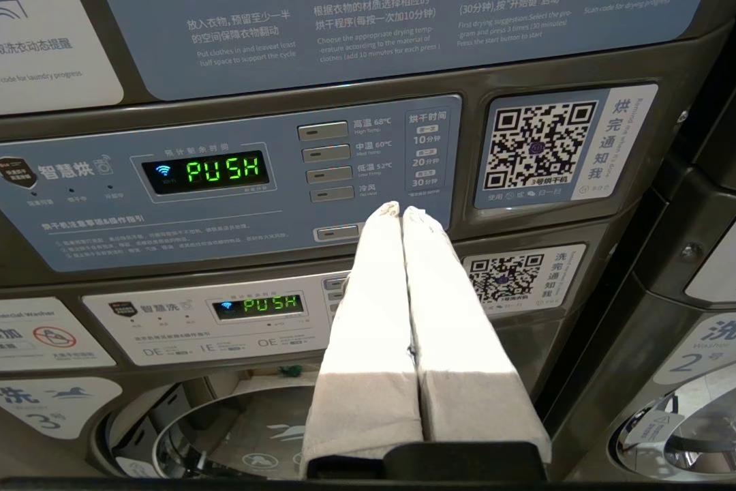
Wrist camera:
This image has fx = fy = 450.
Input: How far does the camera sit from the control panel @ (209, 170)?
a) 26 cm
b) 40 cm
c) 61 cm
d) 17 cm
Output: a) 26 cm
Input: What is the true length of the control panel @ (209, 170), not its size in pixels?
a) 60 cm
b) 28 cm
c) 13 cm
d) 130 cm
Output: b) 28 cm
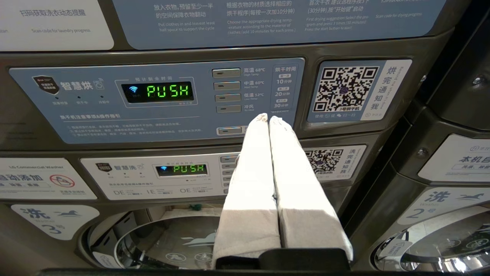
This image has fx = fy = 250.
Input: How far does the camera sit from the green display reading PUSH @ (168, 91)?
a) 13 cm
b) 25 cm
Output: b) 25 cm
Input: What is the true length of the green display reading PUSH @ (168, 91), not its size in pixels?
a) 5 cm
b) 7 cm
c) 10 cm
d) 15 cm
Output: b) 7 cm
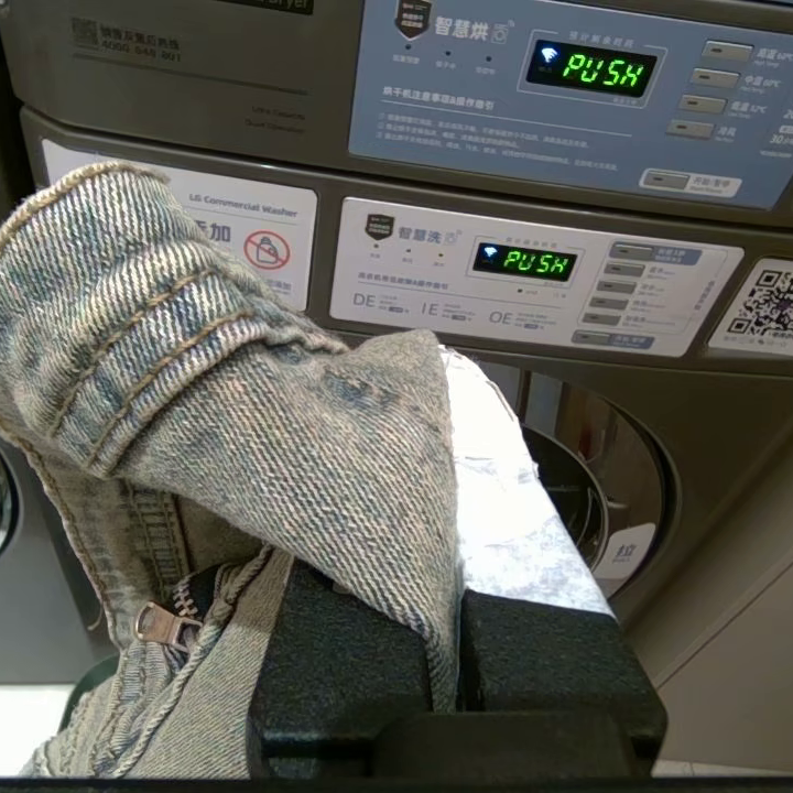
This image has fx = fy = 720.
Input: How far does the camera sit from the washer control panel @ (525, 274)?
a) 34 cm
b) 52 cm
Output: b) 52 cm
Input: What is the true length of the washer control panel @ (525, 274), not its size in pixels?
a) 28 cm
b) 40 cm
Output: a) 28 cm
